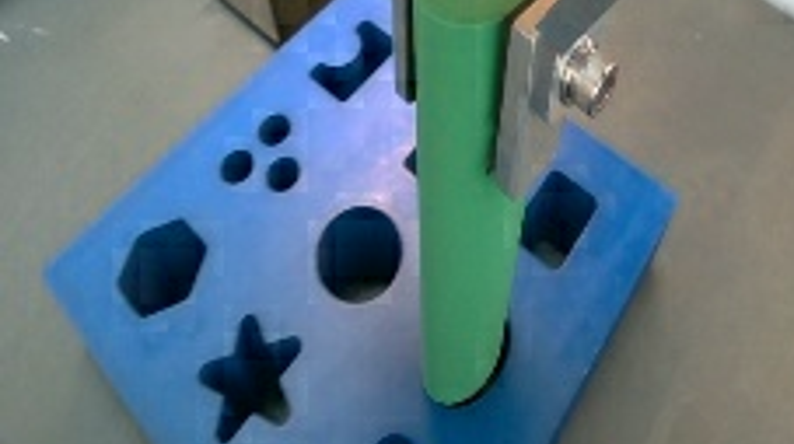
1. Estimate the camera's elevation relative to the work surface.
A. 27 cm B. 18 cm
A
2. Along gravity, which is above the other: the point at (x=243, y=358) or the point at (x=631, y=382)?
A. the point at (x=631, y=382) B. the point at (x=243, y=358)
B
